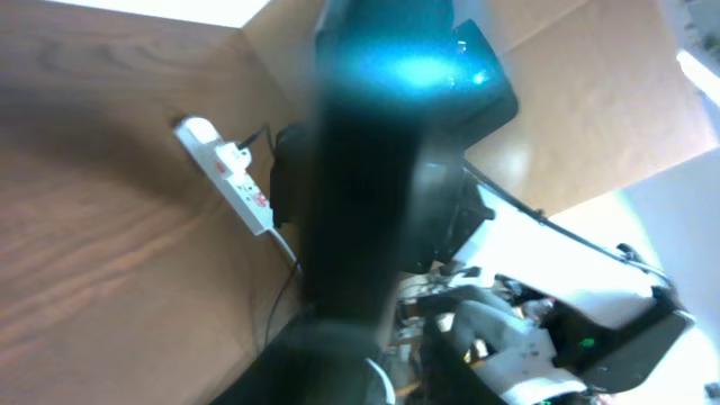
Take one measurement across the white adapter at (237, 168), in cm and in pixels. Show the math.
Actual size ≈ 6.8 cm
Opposite edges: (216, 185), (250, 158)
Size in pixels = √((250 - 216)² + (185 - 158)²) = 43 px
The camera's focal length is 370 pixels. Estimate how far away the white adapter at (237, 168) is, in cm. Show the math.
Distance = focal length × actual size / size in pixels = 370 × 6.8 / 43 = 58.5 cm
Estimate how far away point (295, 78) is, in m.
0.933
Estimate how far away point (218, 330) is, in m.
0.456
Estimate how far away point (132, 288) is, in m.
0.387
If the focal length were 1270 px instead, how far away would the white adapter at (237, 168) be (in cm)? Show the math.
Distance = focal length × actual size / size in pixels = 1270 × 6.8 / 43 = 200.8 cm
